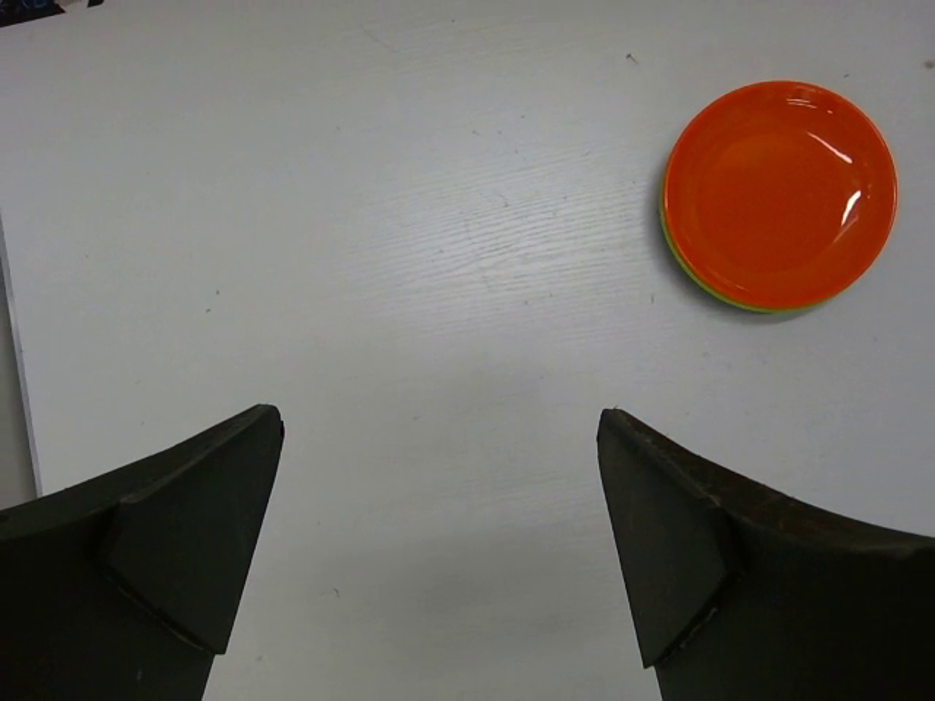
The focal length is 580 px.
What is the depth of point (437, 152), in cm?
42.6
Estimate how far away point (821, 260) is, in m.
0.387
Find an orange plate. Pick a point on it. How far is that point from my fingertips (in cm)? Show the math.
Where the fingertips would meet: at (435, 420), depth ≈ 14.9 cm
Orange plate: at (780, 183), depth ≈ 39.2 cm
Ahead = object depth - fingertip depth = 39.2 - 14.9 = 24.3 cm
Right of the fingertips ≈ 22.9 cm
Down from the fingertips ≈ -13.6 cm
Distance = sqrt(ahead^2 + right^2 + down^2) = sqrt(24.3^2 + 22.9^2 + (-13.6)^2) = 36.1 cm
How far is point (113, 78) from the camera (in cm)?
44.8
